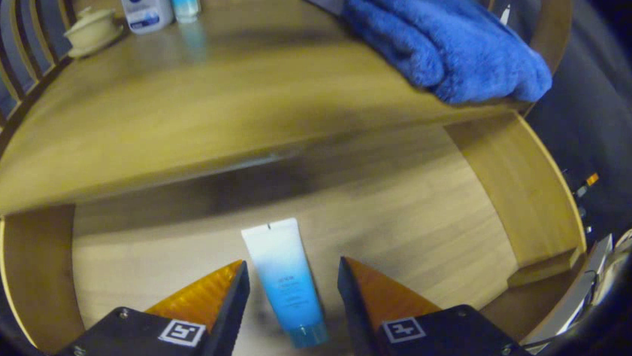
<question>What is the true 3D distance from the folded blue towel at (439, 38) to the countertop at (169, 117)? Report lengths in cm.</question>
<answer>17.6</answer>
<question>Quick one: depth of the white-to-blue tube at (285, 278)? Report lengths in cm.</question>
<answer>18.4</answer>
<question>Say the depth of the folded blue towel at (439, 38). Report lengths in cm.</question>
<answer>11.7</answer>
<question>From pixel (373, 190), how far is the white-to-blue tube at (285, 278)? Report lengths in cm.</question>
<answer>13.3</answer>
